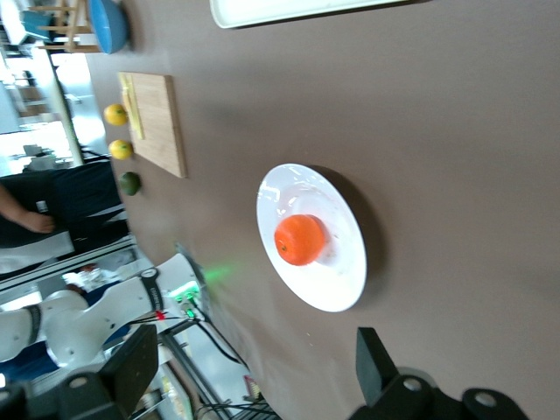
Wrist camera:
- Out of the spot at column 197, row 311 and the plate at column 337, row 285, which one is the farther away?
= spot at column 197, row 311
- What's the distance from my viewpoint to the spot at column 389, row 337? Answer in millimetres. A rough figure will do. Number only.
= 457
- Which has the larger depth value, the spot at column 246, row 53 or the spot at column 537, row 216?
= spot at column 246, row 53
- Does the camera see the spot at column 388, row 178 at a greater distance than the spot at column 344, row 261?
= no
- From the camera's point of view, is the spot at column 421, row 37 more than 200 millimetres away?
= yes
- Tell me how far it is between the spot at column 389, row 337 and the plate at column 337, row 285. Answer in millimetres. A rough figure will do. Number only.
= 97
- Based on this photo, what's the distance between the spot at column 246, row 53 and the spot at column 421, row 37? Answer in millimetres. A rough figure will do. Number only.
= 285
